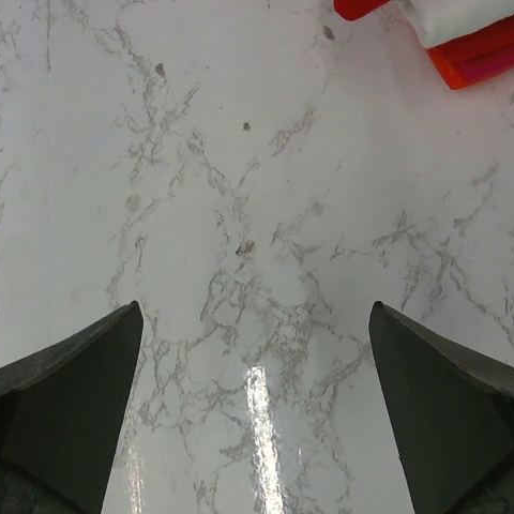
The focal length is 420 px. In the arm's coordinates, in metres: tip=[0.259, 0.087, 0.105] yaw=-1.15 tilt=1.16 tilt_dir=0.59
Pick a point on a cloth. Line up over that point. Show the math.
Cloth: at (440, 21)
Spot straight below the gripper: (317, 335)
Gap right in the picture ≈ 0.075 m
Gap up in the picture ≈ 0.108 m
Picture right, in the arm's axes = (cos(yaw), sin(yaw)) = (cos(-1.15), sin(-1.15)) = (0.408, -0.913)
Picture up, in the arm's axes = (-sin(yaw), cos(yaw)) = (0.913, 0.408)
Move = gap right × picture right + gap up × picture up = 0.075 × (0.408, -0.913) + 0.108 × (0.913, 0.408) = (0.129, -0.024) m
New position = tip + move = (0.259, 0.087) + (0.129, -0.024) = (0.388, 0.063) m
Length of the move = √(0.129² + (-0.024)²) = 0.131 m
Lined up already (within 0.02 m)? 0.131 ≥ 0.02, so no
